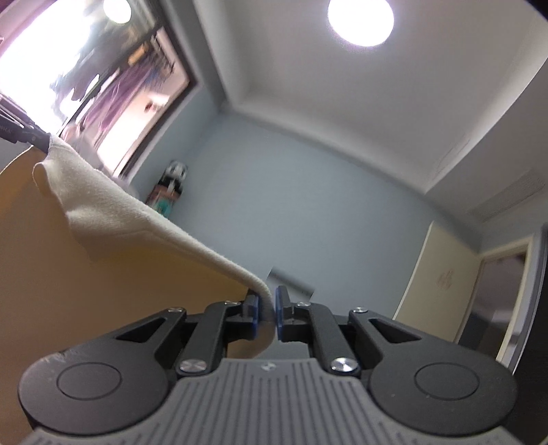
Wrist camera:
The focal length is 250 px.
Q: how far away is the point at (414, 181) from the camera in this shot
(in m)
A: Looks like 2.306 m.
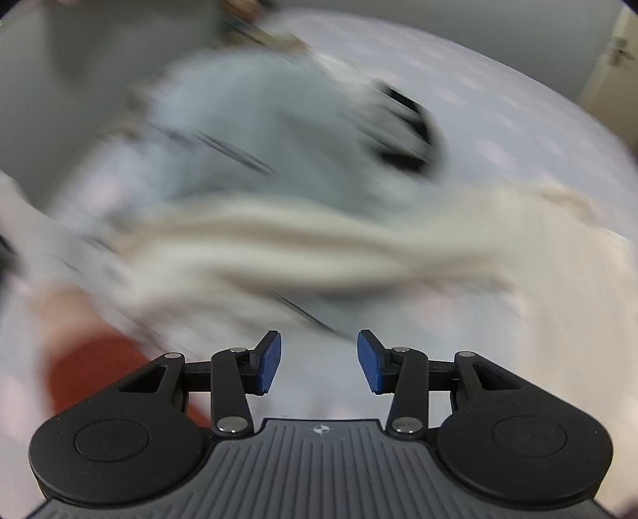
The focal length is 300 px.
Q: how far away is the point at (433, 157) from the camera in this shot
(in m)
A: Looks like 0.406 m.
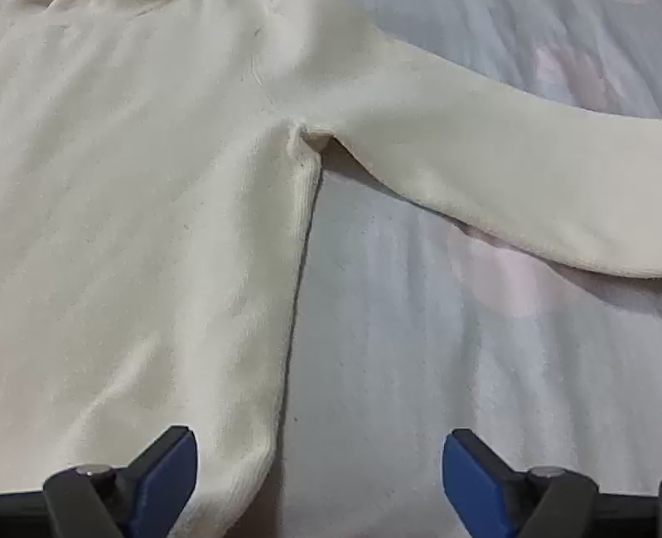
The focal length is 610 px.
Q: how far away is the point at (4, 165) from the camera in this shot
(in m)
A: Looks like 0.315 m.
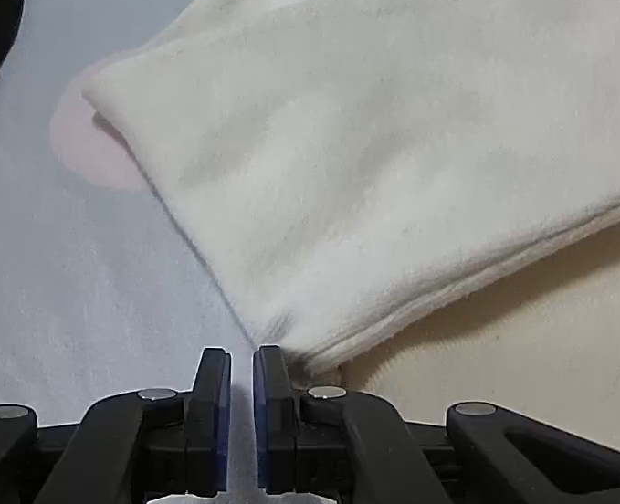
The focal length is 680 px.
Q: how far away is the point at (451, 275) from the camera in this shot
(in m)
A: Looks like 0.158 m.
